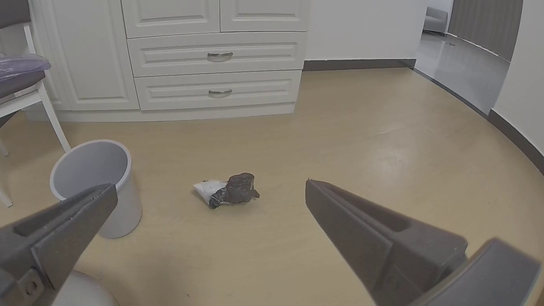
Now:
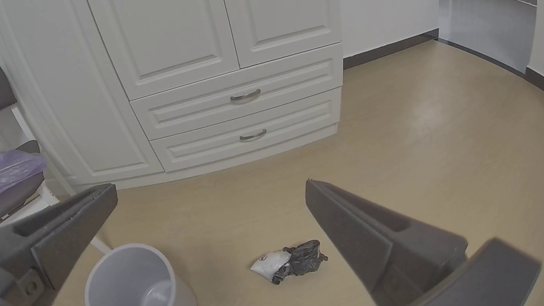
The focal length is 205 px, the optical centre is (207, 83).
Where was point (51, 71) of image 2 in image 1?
[68, 1]
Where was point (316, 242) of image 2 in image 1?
[251, 176]
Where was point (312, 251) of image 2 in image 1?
[246, 182]
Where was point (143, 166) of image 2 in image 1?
[123, 101]
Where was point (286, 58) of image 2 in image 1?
[258, 33]
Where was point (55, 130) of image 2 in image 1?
[56, 53]
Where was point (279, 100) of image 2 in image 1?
[247, 67]
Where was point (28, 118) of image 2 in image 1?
[35, 39]
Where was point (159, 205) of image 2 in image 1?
[129, 137]
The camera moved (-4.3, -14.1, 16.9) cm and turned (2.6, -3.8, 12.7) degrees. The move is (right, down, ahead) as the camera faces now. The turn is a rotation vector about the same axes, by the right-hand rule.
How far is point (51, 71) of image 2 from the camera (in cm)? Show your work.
Same point in image 1: (68, 1)
Lens distortion: too large to triangulate
Estimated depth ≈ 62.5 cm
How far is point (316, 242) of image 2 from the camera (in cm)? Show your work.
Same point in image 1: (251, 176)
Lens distortion: too large to triangulate
Estimated depth ≈ 41.3 cm
